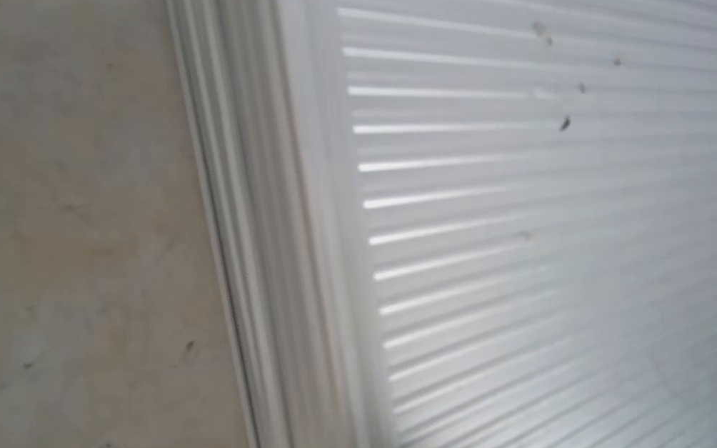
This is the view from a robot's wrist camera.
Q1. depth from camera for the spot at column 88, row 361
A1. 10.2 centimetres.

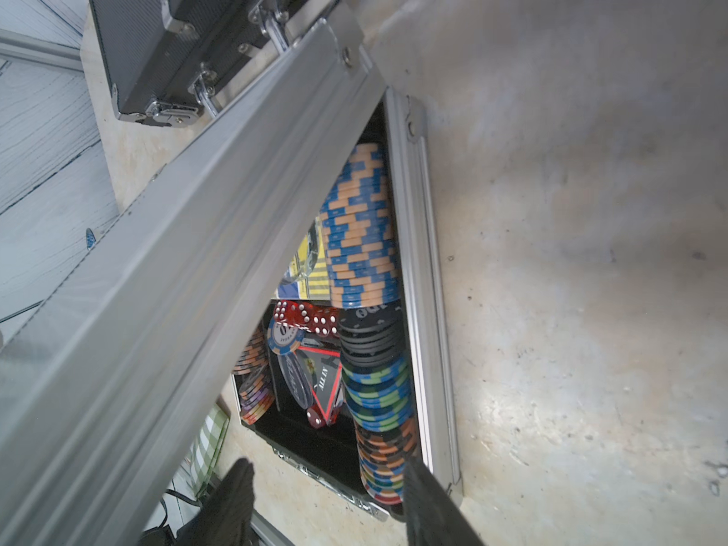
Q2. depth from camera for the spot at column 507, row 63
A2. 13.1 centimetres.

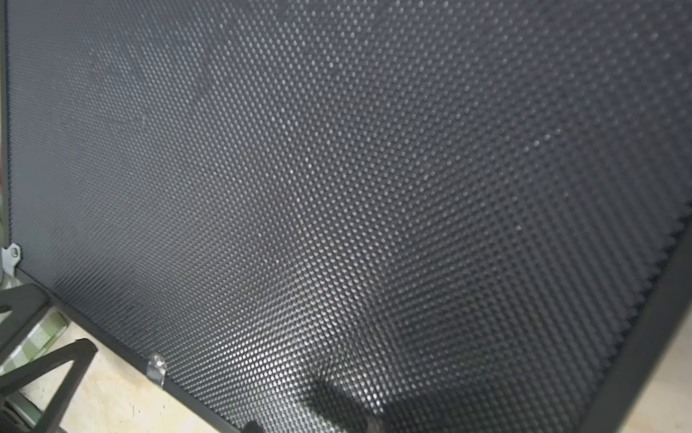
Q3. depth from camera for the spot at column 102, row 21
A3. 11.8 centimetres.

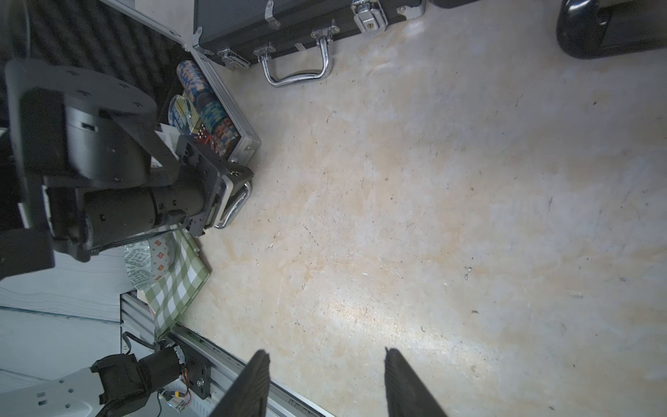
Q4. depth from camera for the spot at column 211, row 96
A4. 34.9 centimetres.

